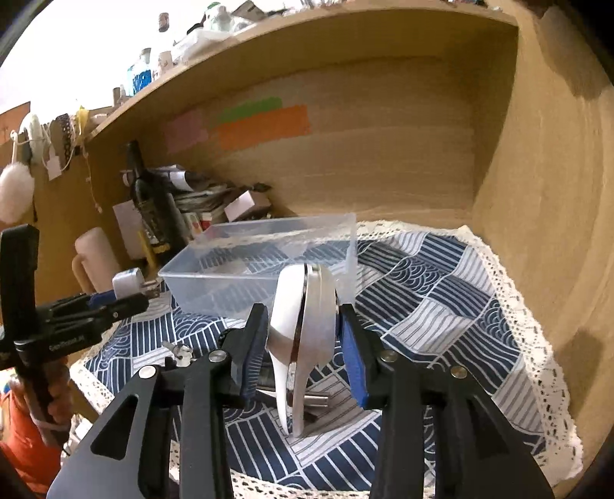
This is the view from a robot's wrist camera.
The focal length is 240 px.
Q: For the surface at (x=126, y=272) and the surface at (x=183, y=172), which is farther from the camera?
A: the surface at (x=183, y=172)
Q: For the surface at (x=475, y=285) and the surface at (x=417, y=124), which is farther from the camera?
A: the surface at (x=417, y=124)
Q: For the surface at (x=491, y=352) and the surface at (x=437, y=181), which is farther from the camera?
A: the surface at (x=437, y=181)
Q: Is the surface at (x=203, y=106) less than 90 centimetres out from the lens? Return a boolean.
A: true
